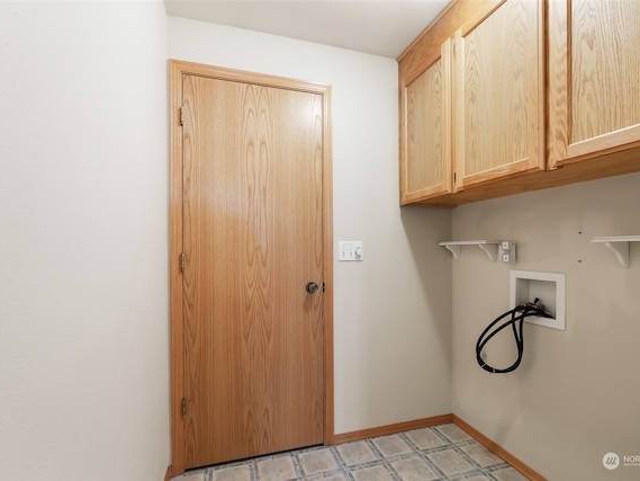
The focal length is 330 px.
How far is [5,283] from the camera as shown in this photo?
524mm

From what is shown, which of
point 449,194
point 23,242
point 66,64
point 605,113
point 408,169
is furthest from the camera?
point 408,169

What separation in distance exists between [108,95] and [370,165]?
4.99 ft

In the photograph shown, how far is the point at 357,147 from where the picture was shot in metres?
2.12

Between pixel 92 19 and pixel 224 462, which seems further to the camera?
pixel 224 462

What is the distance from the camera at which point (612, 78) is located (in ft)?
3.39

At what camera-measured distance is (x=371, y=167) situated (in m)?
2.16

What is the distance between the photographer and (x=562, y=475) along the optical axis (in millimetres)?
1544

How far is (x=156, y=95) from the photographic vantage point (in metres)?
1.58

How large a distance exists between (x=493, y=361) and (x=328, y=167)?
1.53 meters

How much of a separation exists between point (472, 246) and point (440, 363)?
0.85 metres

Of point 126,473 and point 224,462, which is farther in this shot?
point 224,462

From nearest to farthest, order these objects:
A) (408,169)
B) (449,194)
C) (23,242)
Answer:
(23,242) → (449,194) → (408,169)

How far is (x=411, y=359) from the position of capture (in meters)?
2.23

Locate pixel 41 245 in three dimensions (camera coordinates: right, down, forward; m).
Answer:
(-0.51, 0.01, 0.62)

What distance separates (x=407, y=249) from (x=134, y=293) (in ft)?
5.37

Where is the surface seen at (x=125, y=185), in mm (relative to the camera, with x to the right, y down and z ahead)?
(-642, -182, 1109)

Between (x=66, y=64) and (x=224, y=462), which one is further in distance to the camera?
(x=224, y=462)

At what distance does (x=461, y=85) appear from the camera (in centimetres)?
166

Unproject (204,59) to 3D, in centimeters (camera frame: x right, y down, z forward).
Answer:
(-64, -101, 186)

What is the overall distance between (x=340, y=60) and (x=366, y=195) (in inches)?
34.3

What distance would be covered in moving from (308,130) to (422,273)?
3.96ft

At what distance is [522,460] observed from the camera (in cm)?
175
